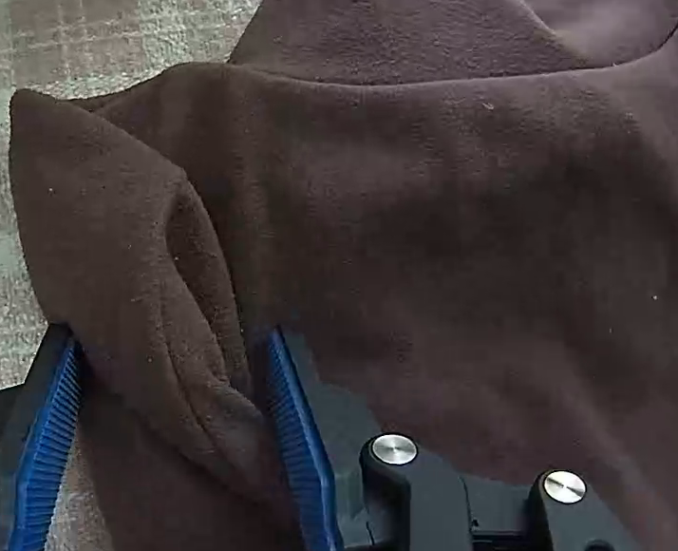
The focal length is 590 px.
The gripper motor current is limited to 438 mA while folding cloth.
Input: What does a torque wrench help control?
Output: How tightly a bolt is turned
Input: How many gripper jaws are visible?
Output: Two gripper jaws are visible.
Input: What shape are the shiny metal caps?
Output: Round, like flat discs
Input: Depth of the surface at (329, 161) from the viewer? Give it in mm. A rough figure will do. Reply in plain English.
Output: Relative to the camera, the surface at (329, 161) sits at a depth of 115 mm.
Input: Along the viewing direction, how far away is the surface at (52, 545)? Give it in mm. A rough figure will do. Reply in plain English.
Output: The distance from the camera to the surface at (52, 545) is 100 mm.
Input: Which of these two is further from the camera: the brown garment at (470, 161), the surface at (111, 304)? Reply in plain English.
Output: Of the pair the brown garment at (470, 161) and the surface at (111, 304), the one farther out is the brown garment at (470, 161).
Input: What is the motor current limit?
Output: The motor current limit is 438 mA.
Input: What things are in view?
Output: A brown piece of soft fabric, a checked cloth surface beneath it, and a black and blue gripper are in view.
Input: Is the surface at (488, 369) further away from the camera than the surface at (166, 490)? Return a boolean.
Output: True
